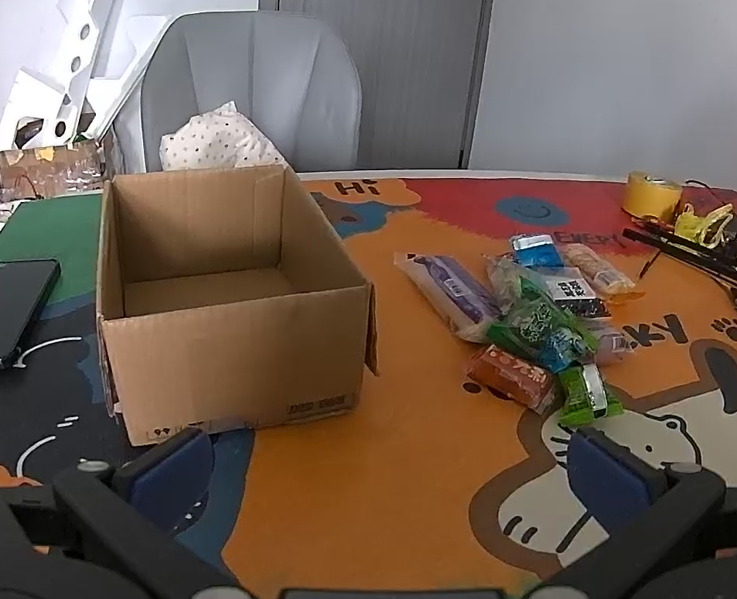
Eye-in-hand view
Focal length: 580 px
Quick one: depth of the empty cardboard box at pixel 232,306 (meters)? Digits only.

0.29

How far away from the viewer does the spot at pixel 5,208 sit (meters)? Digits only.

1.62

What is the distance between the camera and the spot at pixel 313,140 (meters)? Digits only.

1.20

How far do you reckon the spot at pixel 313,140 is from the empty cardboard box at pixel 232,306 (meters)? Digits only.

0.97

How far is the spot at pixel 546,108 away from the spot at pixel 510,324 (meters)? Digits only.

1.51

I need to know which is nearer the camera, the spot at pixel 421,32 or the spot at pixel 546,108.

spot at pixel 546,108

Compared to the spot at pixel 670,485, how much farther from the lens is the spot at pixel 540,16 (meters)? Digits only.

1.56

